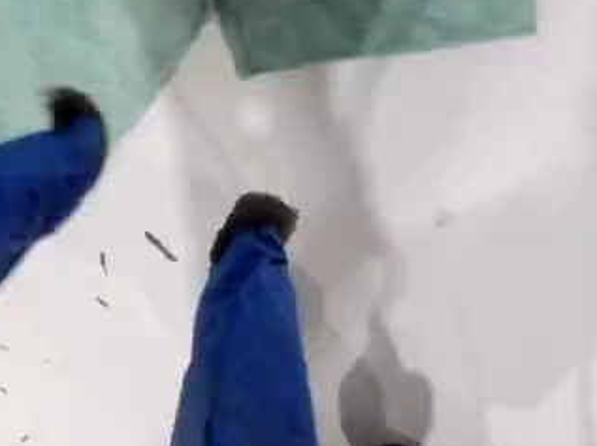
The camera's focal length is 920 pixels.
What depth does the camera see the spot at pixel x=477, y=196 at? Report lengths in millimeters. 286 millimeters.
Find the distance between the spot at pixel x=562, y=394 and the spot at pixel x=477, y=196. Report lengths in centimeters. 7.2 centimeters.
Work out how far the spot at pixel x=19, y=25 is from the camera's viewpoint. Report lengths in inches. 11.9 inches.
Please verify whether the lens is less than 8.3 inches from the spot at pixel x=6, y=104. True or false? False.
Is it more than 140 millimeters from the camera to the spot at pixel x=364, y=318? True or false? True.
